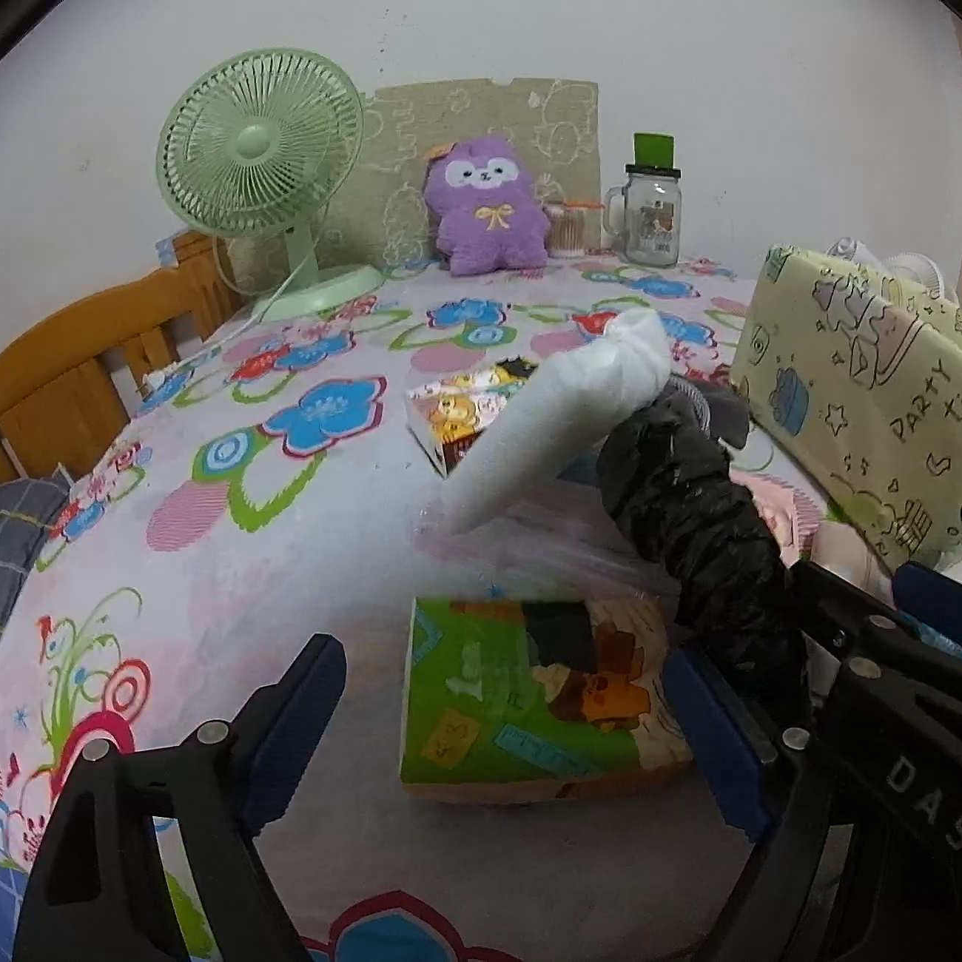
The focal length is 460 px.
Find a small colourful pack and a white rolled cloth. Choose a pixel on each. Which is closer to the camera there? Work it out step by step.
Small colourful pack: at (459, 422), depth ≈ 19.5 cm
White rolled cloth: at (563, 415), depth ≈ 11.5 cm
Compare the depths: 11.5 < 19.5
Closer to the camera: white rolled cloth
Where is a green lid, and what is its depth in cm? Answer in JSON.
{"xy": [654, 152], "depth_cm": 40.1}
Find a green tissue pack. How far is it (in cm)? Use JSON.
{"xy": [541, 704], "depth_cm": 9.9}
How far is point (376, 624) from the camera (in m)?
0.15
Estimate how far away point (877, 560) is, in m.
0.15
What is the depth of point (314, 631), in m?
0.15
